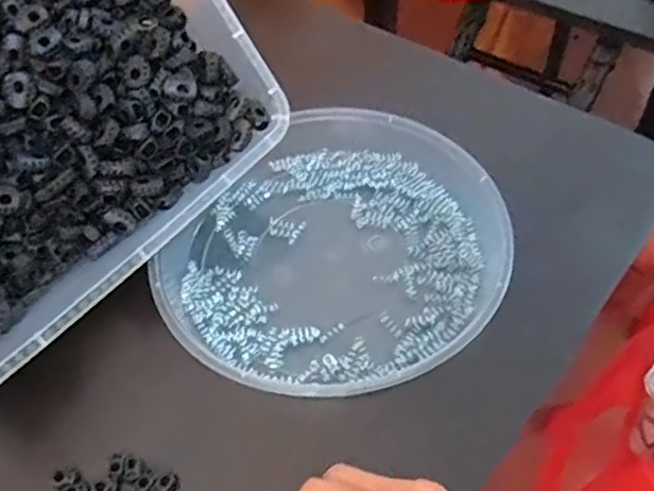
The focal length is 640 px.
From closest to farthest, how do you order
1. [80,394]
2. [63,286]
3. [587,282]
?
[63,286] < [80,394] < [587,282]

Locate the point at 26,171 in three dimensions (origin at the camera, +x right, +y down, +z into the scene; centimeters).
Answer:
(-18.8, -4.6, 39.7)

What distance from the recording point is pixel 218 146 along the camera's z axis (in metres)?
0.429

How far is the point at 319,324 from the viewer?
1.389 ft

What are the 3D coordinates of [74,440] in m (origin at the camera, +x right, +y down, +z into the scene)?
(-0.194, 0.150, 0.490)

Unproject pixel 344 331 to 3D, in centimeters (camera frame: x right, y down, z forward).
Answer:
(1.1, 5.6, 42.0)

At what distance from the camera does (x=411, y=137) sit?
49.0cm

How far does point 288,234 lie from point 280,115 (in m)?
0.085

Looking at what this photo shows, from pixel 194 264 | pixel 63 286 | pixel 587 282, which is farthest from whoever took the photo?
pixel 587 282

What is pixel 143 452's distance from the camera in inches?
20.49

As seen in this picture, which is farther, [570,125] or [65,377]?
[570,125]

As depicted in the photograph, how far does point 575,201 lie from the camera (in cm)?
58.7

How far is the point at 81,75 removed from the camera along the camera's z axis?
16.11 inches

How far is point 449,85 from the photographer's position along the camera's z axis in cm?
59.8

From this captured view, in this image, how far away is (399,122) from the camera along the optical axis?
0.492 meters

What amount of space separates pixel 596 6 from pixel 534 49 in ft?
0.514

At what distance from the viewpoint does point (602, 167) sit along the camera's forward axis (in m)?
0.556

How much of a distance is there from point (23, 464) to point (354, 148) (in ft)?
1.137

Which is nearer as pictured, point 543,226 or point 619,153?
point 619,153

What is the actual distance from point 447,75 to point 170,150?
290mm

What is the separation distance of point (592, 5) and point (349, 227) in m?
0.360

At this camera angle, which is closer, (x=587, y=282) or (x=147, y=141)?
(x=147, y=141)

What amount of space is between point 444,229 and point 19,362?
0.289 metres
